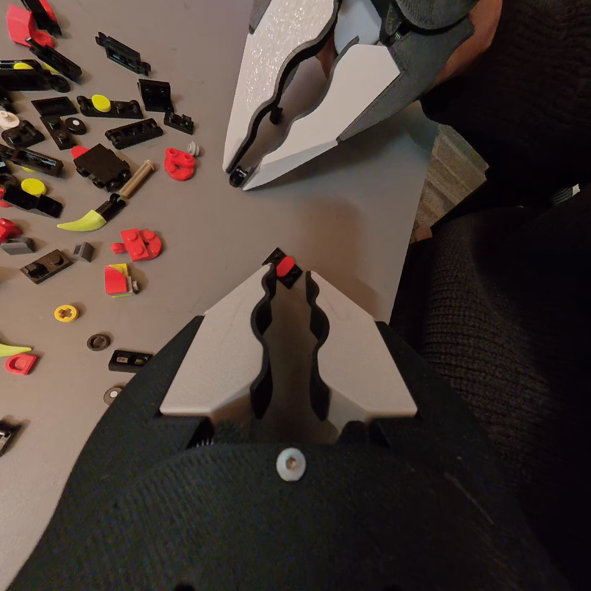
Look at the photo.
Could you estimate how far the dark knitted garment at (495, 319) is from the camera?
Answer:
15 cm
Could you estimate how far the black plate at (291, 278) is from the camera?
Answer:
16 cm
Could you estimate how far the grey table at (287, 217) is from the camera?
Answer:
18 cm
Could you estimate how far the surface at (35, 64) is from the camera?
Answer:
12 cm
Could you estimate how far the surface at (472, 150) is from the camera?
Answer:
195 cm
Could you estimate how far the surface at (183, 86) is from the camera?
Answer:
16 cm
